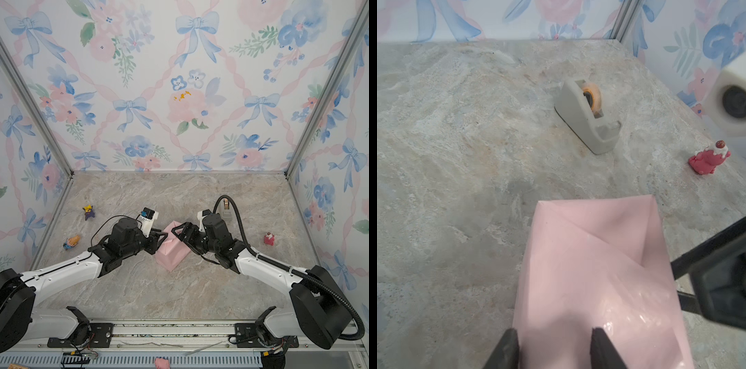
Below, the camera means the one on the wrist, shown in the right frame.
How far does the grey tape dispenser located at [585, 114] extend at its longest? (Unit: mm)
About 124 millimetres.
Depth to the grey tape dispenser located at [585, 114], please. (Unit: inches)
I'd say 14 inches.
